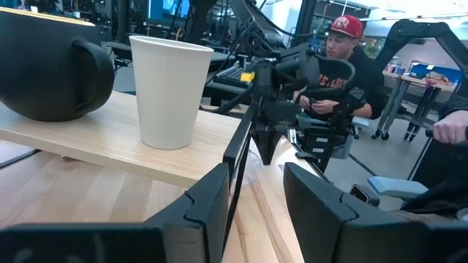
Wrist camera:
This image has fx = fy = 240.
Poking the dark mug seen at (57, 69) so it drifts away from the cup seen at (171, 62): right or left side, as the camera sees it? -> Right
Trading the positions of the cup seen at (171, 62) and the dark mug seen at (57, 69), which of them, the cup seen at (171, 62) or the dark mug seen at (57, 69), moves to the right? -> The dark mug
